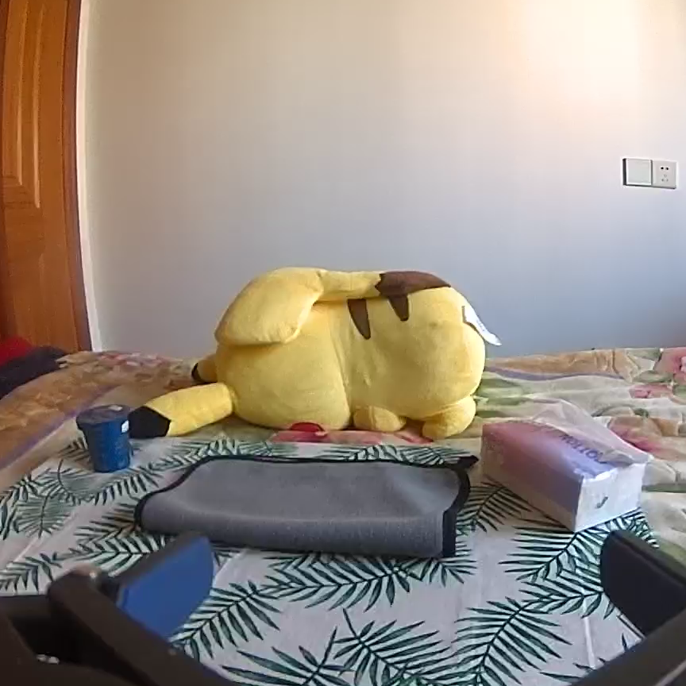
- In a selfie-style mirrored version of this photo, is the blue cup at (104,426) on the right side?
- Yes.
- Suppose a camera move to centre the blue cup is too small. Which side of centre will the blue cup still be on, right or left?
- Left.
- If you swept your gaze across the photo from one side edge to the other, which edge, right or left, should you start from to reach the pink tissue pack as early as possible?
- Right.
